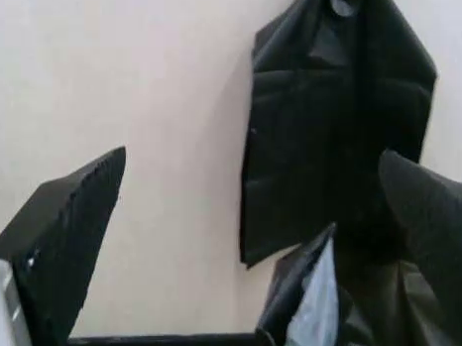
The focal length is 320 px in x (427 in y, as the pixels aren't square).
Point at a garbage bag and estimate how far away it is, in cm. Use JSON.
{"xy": [344, 75], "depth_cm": 48.9}
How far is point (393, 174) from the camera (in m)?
0.12
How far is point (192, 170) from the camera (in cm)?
54.0
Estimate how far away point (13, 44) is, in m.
0.46
